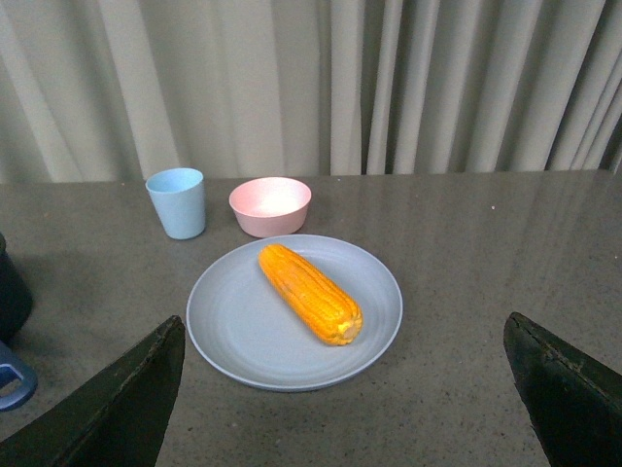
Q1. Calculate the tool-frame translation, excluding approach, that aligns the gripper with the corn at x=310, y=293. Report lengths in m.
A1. left by 0.009 m, then down by 0.172 m

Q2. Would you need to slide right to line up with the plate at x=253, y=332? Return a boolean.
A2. false

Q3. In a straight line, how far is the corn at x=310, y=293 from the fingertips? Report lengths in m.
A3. 0.289 m

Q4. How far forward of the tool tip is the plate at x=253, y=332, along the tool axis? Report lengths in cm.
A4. 22.0 cm

